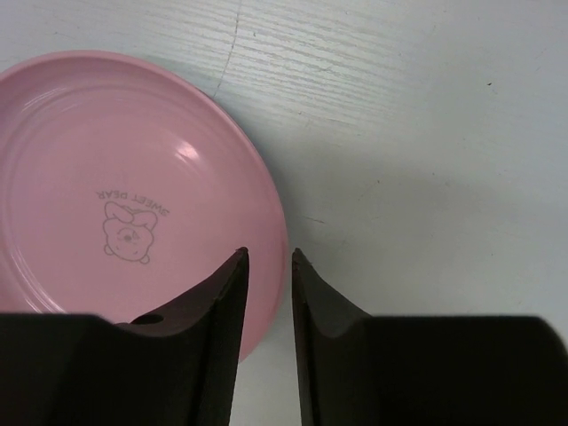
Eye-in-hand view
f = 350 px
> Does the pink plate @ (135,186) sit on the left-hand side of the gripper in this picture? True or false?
True.
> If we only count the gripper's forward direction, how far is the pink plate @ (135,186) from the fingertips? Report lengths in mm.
~62 millimeters.
